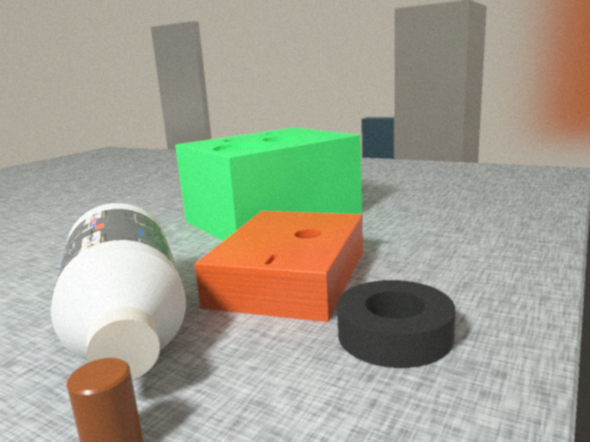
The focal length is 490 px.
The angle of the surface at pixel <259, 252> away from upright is 90 degrees.
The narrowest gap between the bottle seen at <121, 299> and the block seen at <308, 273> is 1.2 cm.
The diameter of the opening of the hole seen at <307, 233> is 2.0 cm.
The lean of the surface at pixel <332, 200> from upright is 0 degrees.
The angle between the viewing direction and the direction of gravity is 72 degrees.
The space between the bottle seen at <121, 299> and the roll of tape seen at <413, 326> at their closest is 8.1 cm.
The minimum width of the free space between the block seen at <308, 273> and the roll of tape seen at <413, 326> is 0.8 cm.
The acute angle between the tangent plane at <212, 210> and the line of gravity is 0 degrees.
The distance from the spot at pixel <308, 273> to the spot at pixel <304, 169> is 17.3 cm.
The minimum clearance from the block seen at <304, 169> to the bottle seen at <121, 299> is 7.4 cm.
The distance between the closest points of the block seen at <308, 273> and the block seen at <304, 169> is 1.0 cm.
